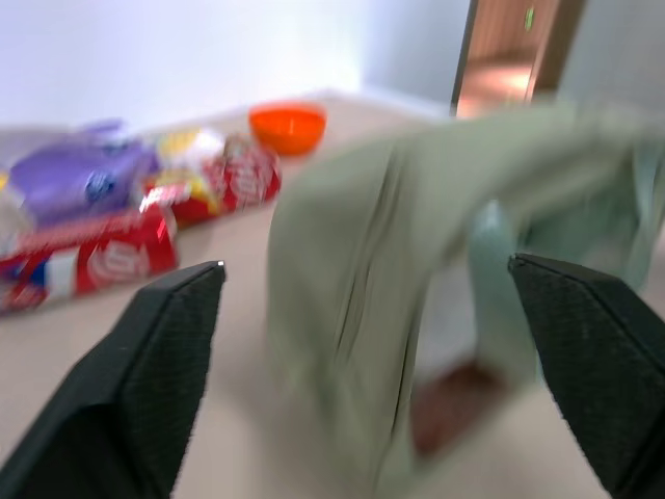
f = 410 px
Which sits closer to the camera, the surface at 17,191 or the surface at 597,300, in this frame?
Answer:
the surface at 597,300
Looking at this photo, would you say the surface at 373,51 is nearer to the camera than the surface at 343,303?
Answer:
no
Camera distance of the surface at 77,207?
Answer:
34.8 cm
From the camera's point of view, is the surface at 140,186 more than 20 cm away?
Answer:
yes
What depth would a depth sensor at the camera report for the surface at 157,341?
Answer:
6.5 cm
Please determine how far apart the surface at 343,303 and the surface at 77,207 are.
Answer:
30.3 cm
